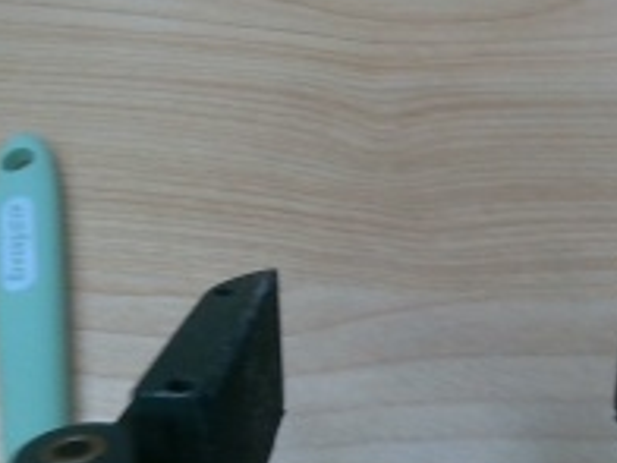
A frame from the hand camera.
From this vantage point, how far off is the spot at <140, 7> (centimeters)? Estimated at 20.0 cm.
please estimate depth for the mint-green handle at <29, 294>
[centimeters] Around 14.8 cm.
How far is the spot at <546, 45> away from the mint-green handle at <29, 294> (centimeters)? That's roughly 13.4 cm.
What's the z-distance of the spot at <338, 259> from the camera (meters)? Looks like 0.146 m.
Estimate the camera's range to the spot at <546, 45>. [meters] Depth: 0.170 m.
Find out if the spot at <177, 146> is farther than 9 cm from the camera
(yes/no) yes
